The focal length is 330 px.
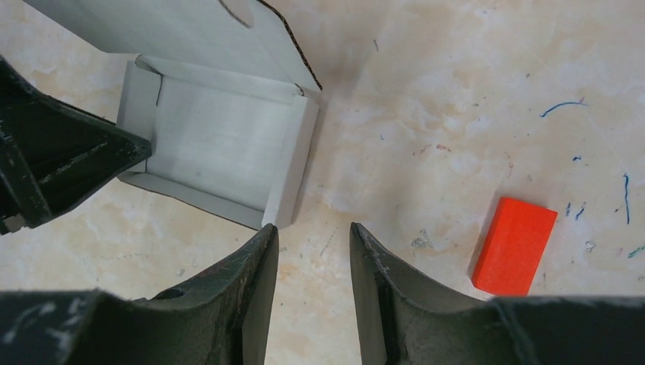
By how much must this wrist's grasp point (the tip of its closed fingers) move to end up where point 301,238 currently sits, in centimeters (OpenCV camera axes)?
(-1.0, 1.4, 6.3)

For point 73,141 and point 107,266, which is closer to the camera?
point 73,141

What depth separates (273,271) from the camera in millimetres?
126

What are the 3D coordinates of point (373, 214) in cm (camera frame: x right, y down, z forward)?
(3.0, 1.8, 19.8)

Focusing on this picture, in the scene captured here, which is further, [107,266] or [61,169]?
[107,266]

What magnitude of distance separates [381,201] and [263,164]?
8.1cm

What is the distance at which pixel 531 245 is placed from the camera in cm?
16.3

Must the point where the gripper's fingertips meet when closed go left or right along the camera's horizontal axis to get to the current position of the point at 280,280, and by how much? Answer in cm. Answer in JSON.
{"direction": "left", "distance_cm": 2.4}

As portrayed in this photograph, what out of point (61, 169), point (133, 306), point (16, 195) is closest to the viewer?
point (133, 306)

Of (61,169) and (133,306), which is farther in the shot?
(61,169)

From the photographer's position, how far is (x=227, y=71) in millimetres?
192

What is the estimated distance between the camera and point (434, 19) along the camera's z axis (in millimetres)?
185

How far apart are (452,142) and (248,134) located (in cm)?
12.9

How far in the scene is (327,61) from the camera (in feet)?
0.67

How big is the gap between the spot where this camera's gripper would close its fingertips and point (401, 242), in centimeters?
6.9

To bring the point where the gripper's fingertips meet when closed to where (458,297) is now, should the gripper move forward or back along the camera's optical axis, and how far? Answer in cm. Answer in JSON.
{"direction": "back", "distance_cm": 7.8}

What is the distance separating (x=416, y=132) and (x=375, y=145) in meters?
0.03

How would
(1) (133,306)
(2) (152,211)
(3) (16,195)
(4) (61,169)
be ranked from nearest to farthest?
1. (1) (133,306)
2. (3) (16,195)
3. (4) (61,169)
4. (2) (152,211)

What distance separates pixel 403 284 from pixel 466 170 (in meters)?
0.12

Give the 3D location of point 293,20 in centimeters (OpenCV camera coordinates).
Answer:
(-1.9, -10.6, 21.0)

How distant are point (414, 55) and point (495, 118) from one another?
5.7 cm

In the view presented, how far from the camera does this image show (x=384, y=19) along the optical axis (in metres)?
0.19

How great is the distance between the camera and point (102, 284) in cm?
26.4

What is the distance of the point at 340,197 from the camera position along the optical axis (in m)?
0.20

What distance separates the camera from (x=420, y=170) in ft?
0.62

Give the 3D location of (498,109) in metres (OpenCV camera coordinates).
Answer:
(0.095, -0.041, 0.177)
